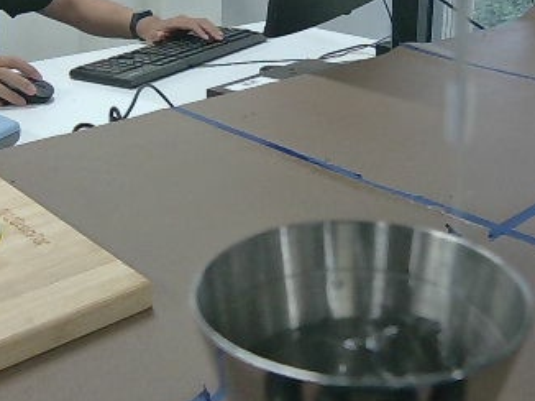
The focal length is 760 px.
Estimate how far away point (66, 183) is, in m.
0.62
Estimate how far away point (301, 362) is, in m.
0.16
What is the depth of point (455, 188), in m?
0.62
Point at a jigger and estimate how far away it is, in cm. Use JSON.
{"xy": [366, 339], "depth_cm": 16.3}
